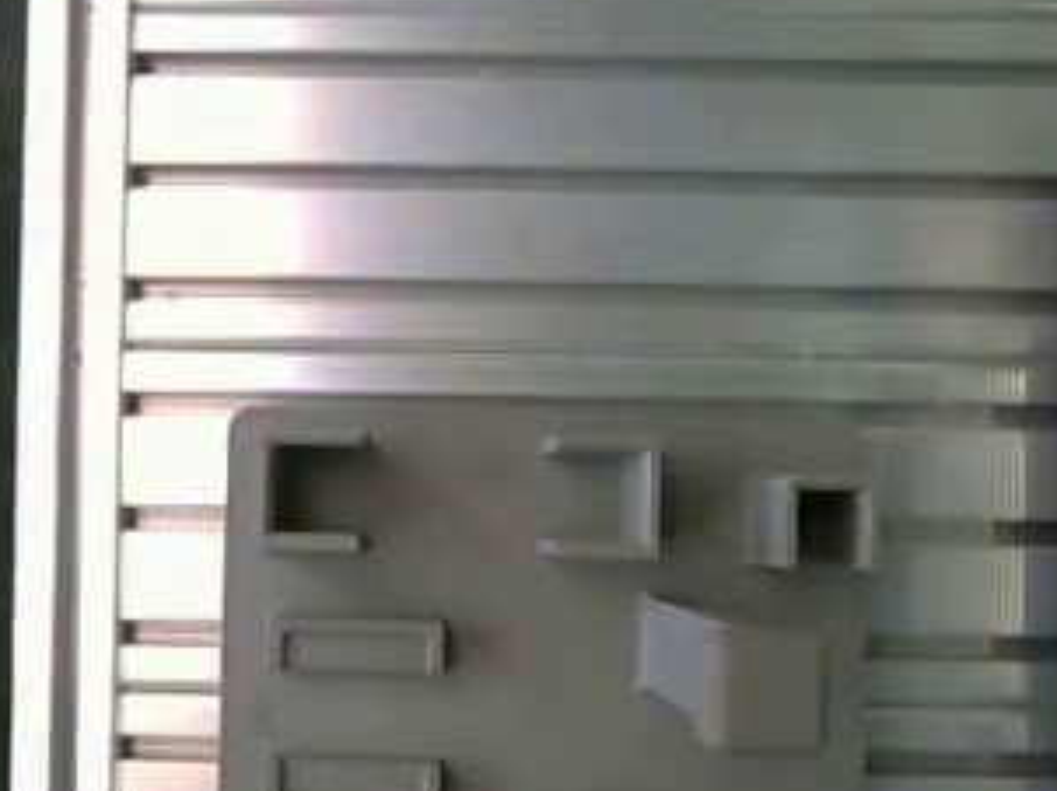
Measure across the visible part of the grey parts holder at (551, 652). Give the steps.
Real size ≈ 21.6 cm
Opposite edges: (221, 672), (858, 696)
Apparent size = √((858 - 221)² + (696 - 672)²) = 637 px
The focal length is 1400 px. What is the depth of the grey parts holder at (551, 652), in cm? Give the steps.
Depth = focal length × real size / apparent size = 1400 × 21.6 / 637 = 47.5 cm
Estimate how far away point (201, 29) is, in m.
0.490
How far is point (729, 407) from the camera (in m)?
0.480
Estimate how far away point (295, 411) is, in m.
0.478
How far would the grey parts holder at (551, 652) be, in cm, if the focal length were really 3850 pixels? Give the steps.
Depth = focal length × real size / apparent size = 3850 × 21.6 / 637 = 130.5 cm
